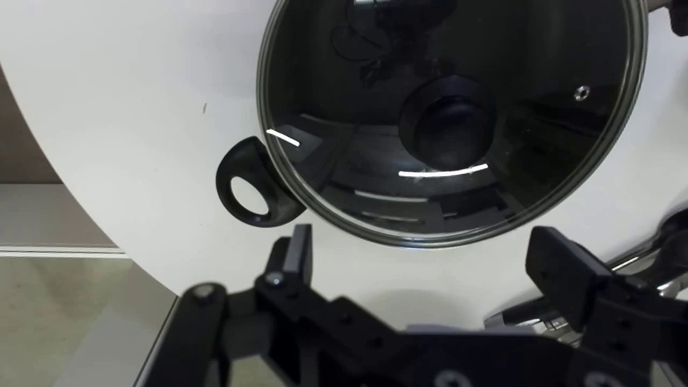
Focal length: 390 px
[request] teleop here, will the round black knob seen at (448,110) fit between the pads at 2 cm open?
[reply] No.
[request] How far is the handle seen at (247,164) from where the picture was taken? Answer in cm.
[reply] Its depth is about 31.5 cm.
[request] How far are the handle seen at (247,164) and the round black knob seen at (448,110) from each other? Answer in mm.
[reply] That's roughly 171 mm.
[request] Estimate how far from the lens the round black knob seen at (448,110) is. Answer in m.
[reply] Looks like 0.211 m.
